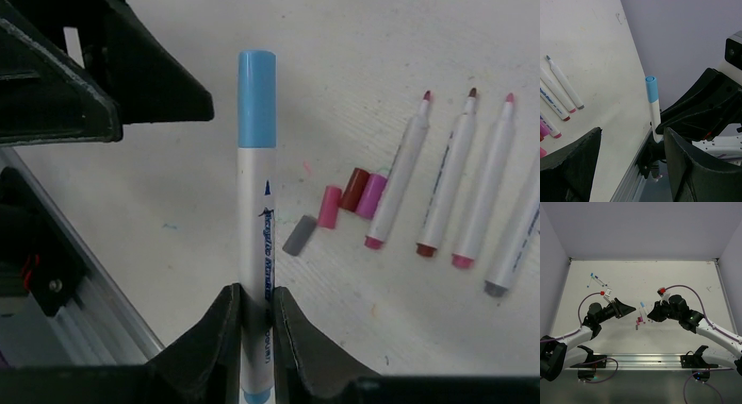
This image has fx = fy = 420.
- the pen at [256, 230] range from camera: 13 cm
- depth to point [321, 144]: 32 cm
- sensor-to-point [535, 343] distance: 24 cm
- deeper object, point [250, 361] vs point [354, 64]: point [354, 64]
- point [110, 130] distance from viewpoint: 14 cm
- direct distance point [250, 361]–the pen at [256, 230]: 5 cm
